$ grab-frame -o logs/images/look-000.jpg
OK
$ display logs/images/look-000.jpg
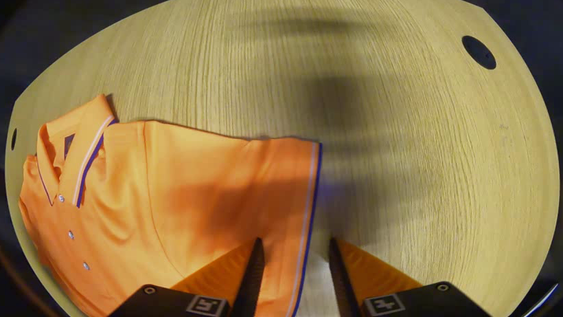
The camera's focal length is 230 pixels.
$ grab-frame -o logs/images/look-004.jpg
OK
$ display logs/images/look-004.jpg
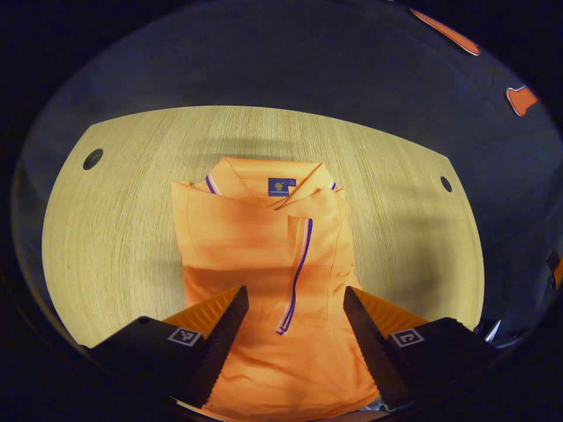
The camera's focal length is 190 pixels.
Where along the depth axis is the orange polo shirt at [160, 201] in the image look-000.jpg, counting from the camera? 0.149 m
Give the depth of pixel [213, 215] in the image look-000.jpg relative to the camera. 0.146 m
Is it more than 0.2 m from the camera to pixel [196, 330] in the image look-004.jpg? no
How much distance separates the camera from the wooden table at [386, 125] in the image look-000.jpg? 0.146 m
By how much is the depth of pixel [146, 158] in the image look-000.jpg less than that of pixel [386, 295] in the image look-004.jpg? 0.060 m
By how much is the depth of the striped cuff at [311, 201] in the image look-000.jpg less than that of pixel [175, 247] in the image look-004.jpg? 0.062 m
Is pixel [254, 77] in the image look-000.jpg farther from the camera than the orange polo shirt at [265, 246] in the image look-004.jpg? no
